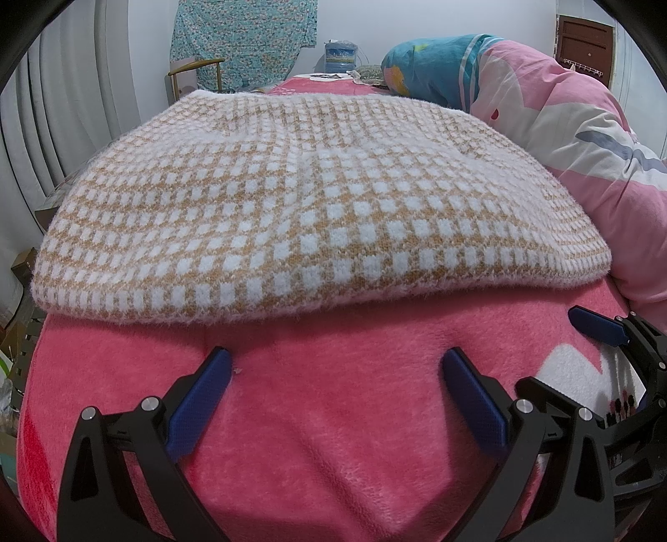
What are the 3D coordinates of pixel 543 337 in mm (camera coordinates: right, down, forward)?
(118, 34, 105)

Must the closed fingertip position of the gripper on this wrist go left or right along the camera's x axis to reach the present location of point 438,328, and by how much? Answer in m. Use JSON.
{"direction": "right", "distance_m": 0.047}

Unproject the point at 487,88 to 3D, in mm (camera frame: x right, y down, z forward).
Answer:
(265, -329, 288)

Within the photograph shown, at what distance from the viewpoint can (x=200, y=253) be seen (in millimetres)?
92

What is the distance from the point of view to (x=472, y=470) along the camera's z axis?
6.6 cm

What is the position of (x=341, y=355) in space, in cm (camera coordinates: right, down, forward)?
(0.3, 3.1, 9.9)

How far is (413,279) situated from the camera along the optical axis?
3.80 inches

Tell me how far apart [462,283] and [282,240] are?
79 millimetres

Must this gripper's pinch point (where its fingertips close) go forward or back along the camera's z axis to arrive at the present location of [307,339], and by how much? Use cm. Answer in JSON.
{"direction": "back", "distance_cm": 2.8}

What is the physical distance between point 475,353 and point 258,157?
157mm

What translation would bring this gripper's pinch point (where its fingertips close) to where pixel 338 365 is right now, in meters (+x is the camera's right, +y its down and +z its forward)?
(0.002, 0.000, -0.034)

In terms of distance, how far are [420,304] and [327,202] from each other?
0.062 metres

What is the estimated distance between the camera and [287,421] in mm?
82

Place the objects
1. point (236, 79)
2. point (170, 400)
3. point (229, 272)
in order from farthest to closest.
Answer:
1. point (236, 79)
2. point (229, 272)
3. point (170, 400)

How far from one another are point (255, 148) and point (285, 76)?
236.8 cm

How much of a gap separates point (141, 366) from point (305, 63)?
2557 millimetres

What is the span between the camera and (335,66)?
4.940ft

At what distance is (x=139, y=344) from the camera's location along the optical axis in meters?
0.086

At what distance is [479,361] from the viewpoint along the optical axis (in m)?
0.099

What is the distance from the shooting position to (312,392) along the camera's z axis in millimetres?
89

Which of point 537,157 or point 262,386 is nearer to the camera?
point 262,386

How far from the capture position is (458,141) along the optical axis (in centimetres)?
20.1

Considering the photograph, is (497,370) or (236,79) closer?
(497,370)

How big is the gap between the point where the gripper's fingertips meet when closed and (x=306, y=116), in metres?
0.185

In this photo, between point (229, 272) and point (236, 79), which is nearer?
point (229, 272)

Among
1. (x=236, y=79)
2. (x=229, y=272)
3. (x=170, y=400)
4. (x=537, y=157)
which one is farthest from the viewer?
(x=236, y=79)

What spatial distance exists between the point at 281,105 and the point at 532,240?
9.03 inches
